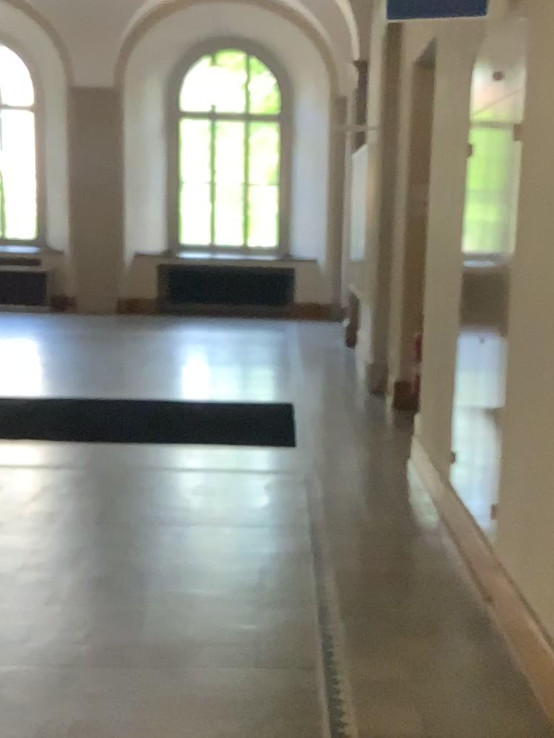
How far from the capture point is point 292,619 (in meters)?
4.27

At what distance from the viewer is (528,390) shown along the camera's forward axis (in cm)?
410

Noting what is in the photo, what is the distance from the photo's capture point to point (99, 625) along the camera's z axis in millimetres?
4163

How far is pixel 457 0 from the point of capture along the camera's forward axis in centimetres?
475

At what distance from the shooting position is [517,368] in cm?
428

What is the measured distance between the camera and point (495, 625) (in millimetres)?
4193
